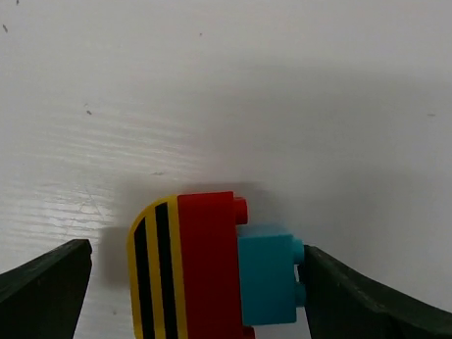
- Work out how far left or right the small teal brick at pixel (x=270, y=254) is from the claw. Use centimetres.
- About 2.7 centimetres to the right, I think.
